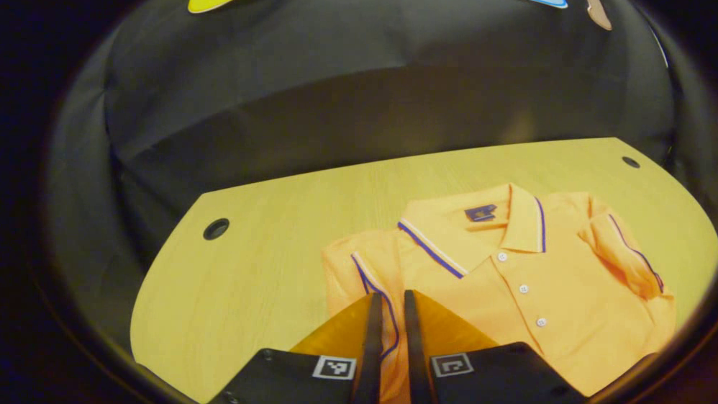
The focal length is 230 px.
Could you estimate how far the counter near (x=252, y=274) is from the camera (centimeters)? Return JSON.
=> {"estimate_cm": 24.4}
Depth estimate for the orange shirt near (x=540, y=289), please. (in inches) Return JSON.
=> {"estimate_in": 5.4}
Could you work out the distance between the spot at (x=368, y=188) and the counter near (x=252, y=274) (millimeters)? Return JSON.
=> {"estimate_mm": 210}
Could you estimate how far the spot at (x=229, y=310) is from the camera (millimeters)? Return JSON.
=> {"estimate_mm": 203}
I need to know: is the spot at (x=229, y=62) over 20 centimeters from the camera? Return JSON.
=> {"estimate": true}
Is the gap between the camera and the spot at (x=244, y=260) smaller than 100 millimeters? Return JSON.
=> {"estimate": false}
